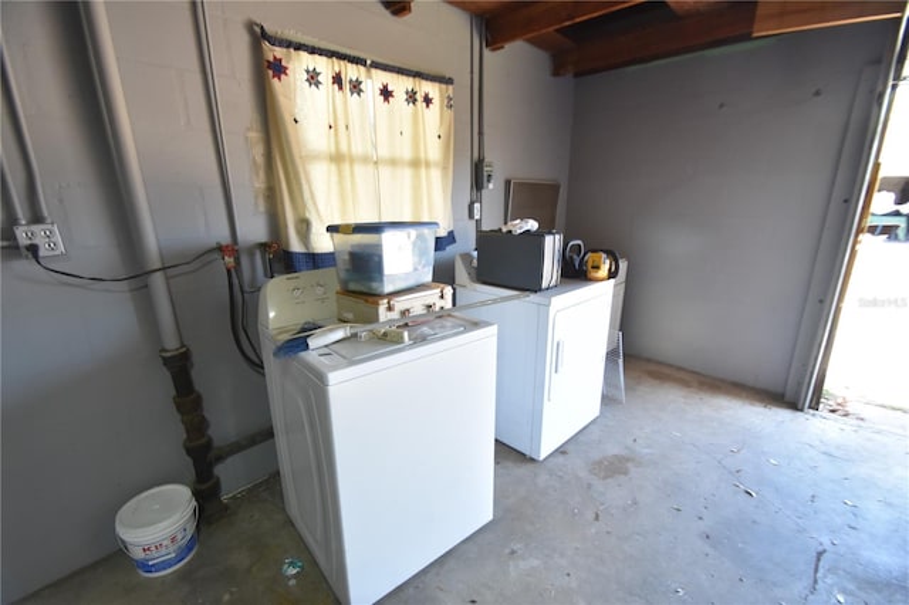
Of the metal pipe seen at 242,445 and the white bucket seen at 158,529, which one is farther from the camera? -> The metal pipe
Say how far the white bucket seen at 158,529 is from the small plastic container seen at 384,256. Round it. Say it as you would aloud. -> Four feet
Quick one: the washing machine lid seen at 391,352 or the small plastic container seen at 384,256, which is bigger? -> The washing machine lid
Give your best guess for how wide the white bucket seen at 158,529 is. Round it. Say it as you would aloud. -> One foot
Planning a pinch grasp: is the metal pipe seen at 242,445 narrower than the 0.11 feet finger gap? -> No
